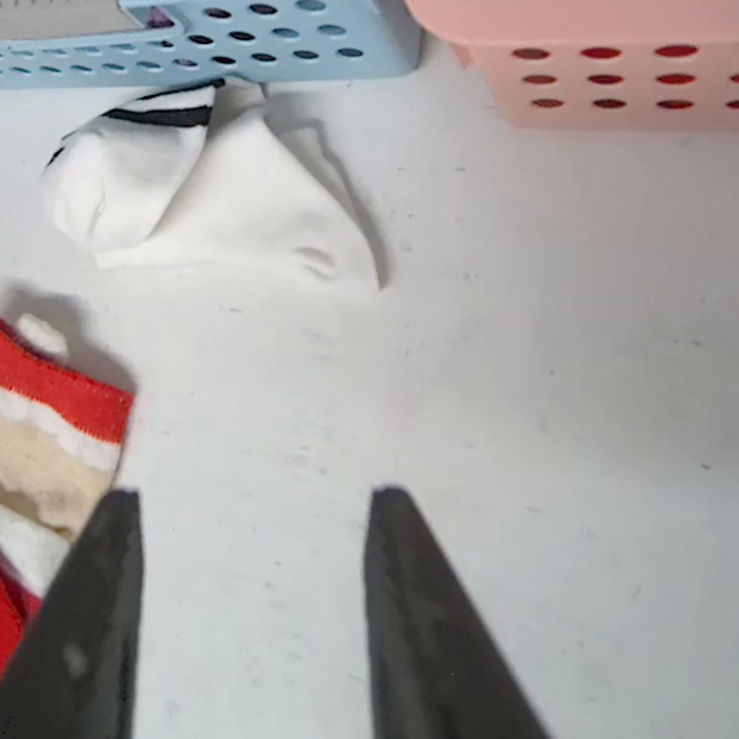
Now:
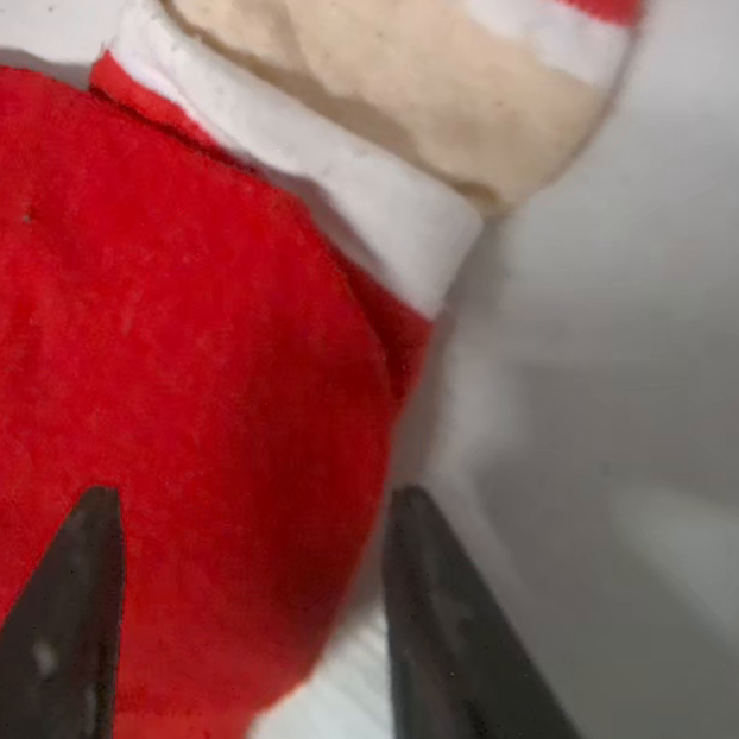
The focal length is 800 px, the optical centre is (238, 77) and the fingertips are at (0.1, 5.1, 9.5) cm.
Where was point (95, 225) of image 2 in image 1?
out of view
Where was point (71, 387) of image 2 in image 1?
out of view
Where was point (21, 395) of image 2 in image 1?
out of view
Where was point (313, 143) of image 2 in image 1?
out of view
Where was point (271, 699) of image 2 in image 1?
out of view
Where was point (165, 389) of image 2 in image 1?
out of view
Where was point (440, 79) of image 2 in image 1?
[51, 476]
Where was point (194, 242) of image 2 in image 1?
out of view
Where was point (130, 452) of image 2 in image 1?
out of view
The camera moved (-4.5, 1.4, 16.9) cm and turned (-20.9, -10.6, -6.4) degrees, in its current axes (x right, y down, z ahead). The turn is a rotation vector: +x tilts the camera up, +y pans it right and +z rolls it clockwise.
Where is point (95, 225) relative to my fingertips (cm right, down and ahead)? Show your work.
Match in image 1: out of view, so can't triangulate
Depth ~ 13.7 cm
Right of the camera = (x - centre x) * depth / focal length = (95 - 238) * 13.7 / 800 = -2.4 cm
Down from the camera = (y - centre y) * depth / focal length = (225 - 77) * 13.7 / 800 = 2.5 cm
From the fingertips = (right, down, depth) - fingertips = (-2.4, 2.5, 13.7) - (0.1, 5.1, 9.5) = (-2.5, -2.6, 4.2) cm
Between the fingers? no
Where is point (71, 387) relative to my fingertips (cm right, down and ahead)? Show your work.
Match in image 1: out of view, so can't triangulate
Depth ~ 13.3 cm
Right of the camera ~ -2.8 cm
Down from the camera ~ 4.8 cm
From the fingertips = (right, down, depth) - fingertips = (-2.8, 4.8, 13.3) - (0.1, 5.1, 9.5) = (-2.9, -0.3, 3.8) cm
Between the fingers? no
